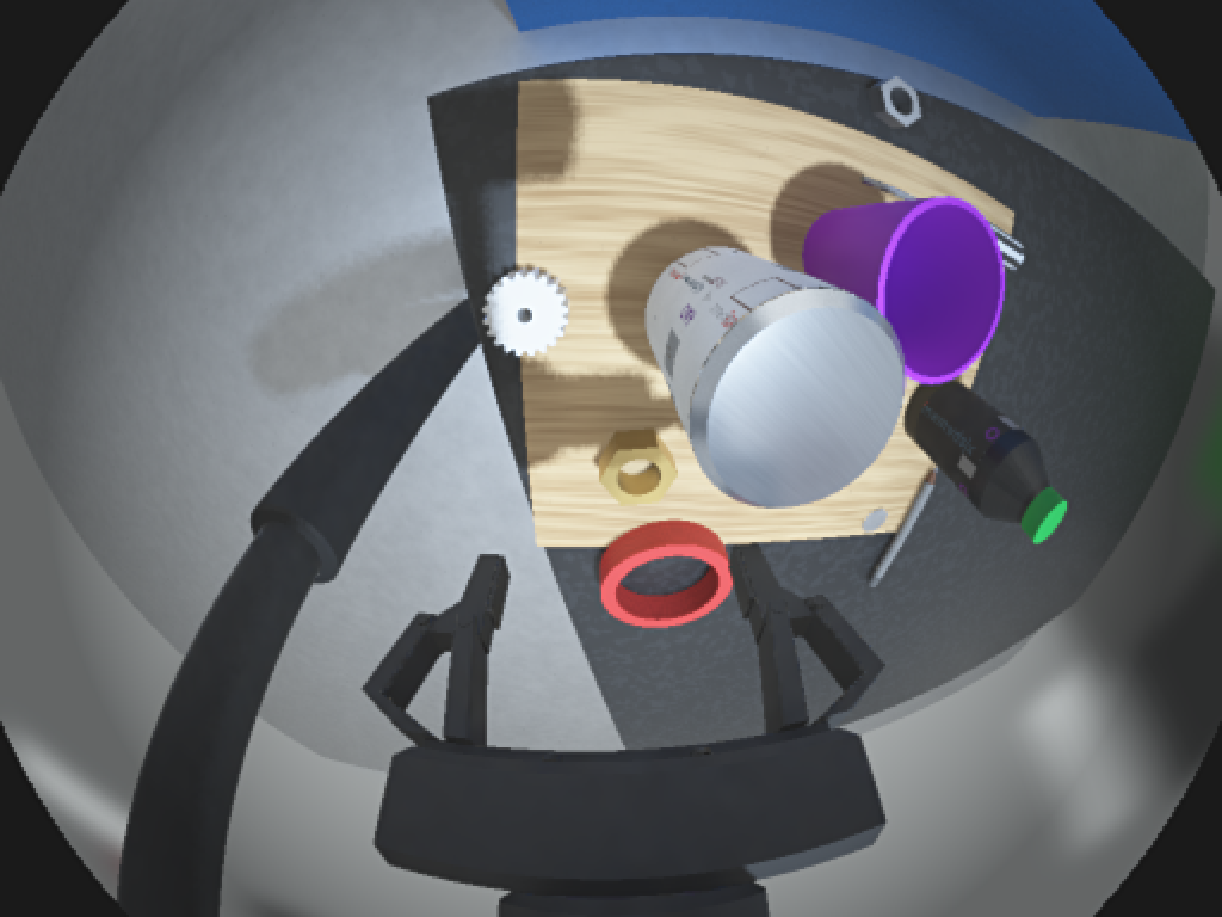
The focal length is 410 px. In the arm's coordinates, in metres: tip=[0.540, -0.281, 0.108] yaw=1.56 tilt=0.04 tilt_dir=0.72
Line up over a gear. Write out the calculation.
Gear: at (526, 297)
Going straight down, the gripper lands at: (607, 426)
Gap right in the image ≈ -0.034 m
Gap up in the image ≈ 0.081 m
Image right, in the arm's axes = (cos(yaw), sin(yaw)) = (cos(1.56), sin(1.56)) = (0.011, 1.000)
Image up, in the arm's axes = (-sin(yaw), cos(yaw)) = (-1.000, 0.011)
Move = gap right * image right + gap up * image up = -0.034 * (0.011, 1.000) + 0.081 * (-1.000, 0.011) = (-0.081, -0.033) m
New position = tip + move = (0.540, -0.281) + (-0.081, -0.033) = (0.459, -0.314) m
Distance to move = sqrt((-0.081)^2 + (-0.033)^2) = 0.087 m
Already lined up (within 0.02 m)? 0.087 >= 0.02, so no
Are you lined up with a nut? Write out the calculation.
Nut: at (643, 481)
Going straight down, the gripper lands at: (607, 426)
Gap right in the image ≈ 0.018 m
Gap up in the image ≈ -0.035 m
Image right, in the arm's axes = (cos(yaw), sin(yaw)) = (cos(1.56), sin(1.56)) = (0.011, 1.000)
Image up, in the arm's axes = (-sin(yaw), cos(yaw)) = (-1.000, 0.011)
Move = gap right * image right + gap up * image up = 0.018 * (0.011, 1.000) + (-0.035) * (-1.000, 0.011) = (0.035, 0.018) m
New position = tip + move = (0.540, -0.281) + (0.035, 0.018) = (0.575, -0.263) m
Distance to move = sqrt(0.035^2 + 0.018^2) = 0.039 m
Lined up (within 0.02 m)? 0.039 >= 0.02, so no
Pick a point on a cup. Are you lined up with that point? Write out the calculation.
Cup: at (922, 278)
Going straight down, the gripper lands at: (607, 426)
Gap right in the image ≈ 0.160 m
Gap up in the image ≈ 0.099 m
Image right, in the arm's axes = (cos(yaw), sin(yaw)) = (cos(1.56), sin(1.56)) = (0.011, 1.000)
Image up, in the arm's axes = (-sin(yaw), cos(yaw)) = (-1.000, 0.011)
Move = gap right * image right + gap up * image up = 0.160 * (0.011, 1.000) + 0.099 * (-1.000, 0.011) = (-0.097, 0.161) m
New position = tip + move = (0.540, -0.281) + (-0.097, 0.161) = (0.443, -0.120) m
Distance to move = sqrt((-0.097)^2 + 0.161^2) = 0.188 m
Lined up (within 0.02 m)? 0.188 >= 0.02, so no
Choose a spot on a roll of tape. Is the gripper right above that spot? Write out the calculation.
Roll of tape: at (655, 545)
Going straight down, the gripper lands at: (607, 426)
Gap right in the image ≈ 0.025 m
Gap up in the image ≈ -0.077 m
Image right, in the arm's axes = (cos(yaw), sin(yaw)) = (cos(1.56), sin(1.56)) = (0.011, 1.000)
Image up, in the arm's axes = (-sin(yaw), cos(yaw)) = (-1.000, 0.011)
Move = gap right * image right + gap up * image up = 0.025 * (0.011, 1.000) + (-0.077) * (-1.000, 0.011) = (0.077, 0.024) m
New position = tip + move = (0.540, -0.281) + (0.077, 0.024) = (0.617, -0.257) m
Distance to move = sqrt(0.077^2 + 0.024^2) = 0.081 m
Lined up (within 0.02 m)? 0.081 >= 0.02, so no
